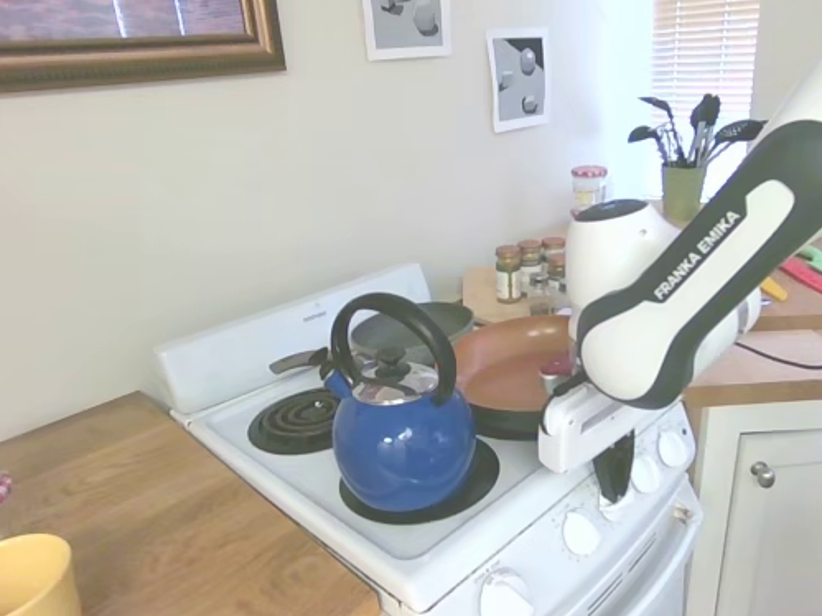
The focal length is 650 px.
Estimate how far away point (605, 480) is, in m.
0.733
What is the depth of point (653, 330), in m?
0.470
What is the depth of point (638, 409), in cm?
69.6
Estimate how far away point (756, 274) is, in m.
0.415
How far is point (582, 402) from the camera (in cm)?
63.2
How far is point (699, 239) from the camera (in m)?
0.430
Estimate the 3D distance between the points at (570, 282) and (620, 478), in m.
0.252
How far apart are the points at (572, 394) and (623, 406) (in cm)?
7.3
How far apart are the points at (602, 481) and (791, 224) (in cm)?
42.9
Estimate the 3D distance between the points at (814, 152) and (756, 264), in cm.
7.4
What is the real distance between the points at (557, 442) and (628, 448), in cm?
13.0
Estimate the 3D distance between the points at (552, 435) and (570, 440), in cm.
1.8
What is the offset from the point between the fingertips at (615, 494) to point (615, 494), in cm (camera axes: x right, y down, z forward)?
-0.5, -0.5, -1.9
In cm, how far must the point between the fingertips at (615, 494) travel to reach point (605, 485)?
2.4
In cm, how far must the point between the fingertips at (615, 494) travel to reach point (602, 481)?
2.7
